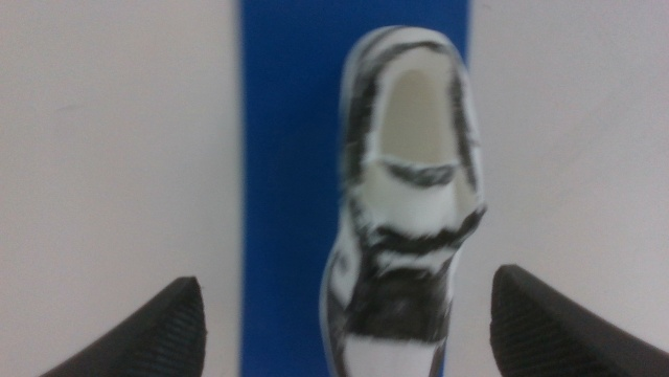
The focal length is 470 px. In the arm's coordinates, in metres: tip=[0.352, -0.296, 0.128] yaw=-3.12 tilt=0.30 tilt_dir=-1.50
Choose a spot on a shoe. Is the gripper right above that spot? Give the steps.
Shoe: at (407, 219)
Spot straight below the gripper: (348, 273)
Offset right in the image ≈ 0.018 m
Offset up in the image ≈ 0.019 m
Image right, in the arm's axes = (cos(yaw), sin(yaw)) = (cos(-3.12), sin(-3.12)) = (-1.000, -0.022)
Image up, in the arm's axes = (-sin(yaw), cos(yaw)) = (0.022, -1.000)
Move = offset right × image right + offset up × image up = 0.018 × (-1.000, -0.022) + 0.019 × (0.022, -1.000) = (-0.018, -0.019) m
Target = tip + move = (0.352, -0.296) + (-0.018, -0.019) = (0.334, -0.315) m
Length of the move = √((-0.018)² + (-0.019)²) = 0.026 m
Lined up (within 0.02 m)? 0.026 ≥ 0.02, so no
